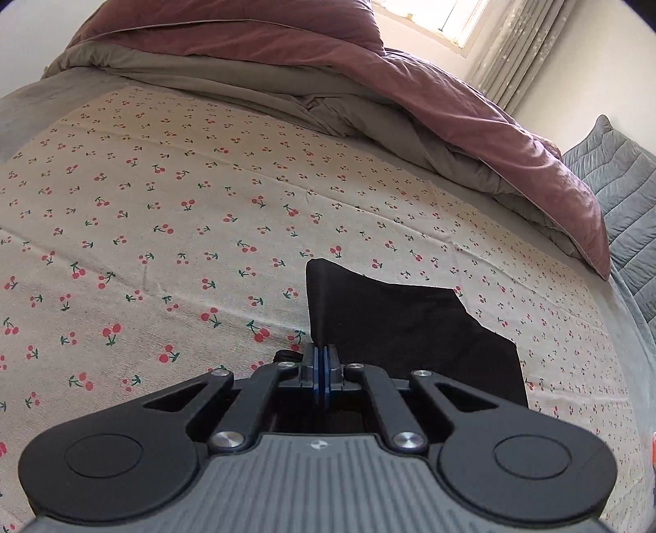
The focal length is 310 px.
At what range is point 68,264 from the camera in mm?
183

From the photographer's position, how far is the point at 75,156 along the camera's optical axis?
0.809ft

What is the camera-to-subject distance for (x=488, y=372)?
0.229 meters

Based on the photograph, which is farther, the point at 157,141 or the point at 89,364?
the point at 157,141

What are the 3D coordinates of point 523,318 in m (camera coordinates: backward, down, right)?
(-0.348, 0.047, 0.280)

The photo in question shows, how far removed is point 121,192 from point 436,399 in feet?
1.006

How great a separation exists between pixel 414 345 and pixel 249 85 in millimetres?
489

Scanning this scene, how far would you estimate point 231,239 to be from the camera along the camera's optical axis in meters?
0.261

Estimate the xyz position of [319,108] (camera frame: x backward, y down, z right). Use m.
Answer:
(-0.466, -0.302, 0.003)

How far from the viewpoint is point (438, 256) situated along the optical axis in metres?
0.355

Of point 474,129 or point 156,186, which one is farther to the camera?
point 474,129

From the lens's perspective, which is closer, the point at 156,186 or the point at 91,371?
the point at 91,371

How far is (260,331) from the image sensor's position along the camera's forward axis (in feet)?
0.702

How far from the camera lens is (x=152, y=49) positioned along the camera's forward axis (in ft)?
1.317

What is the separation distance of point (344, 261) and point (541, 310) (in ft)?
1.125

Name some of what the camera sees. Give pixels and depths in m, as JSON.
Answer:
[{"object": "cherry-print bed sheet", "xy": [163, 229], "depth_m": 0.241}]

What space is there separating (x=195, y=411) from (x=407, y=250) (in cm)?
30.9

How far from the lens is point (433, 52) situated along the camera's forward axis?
1.634 meters
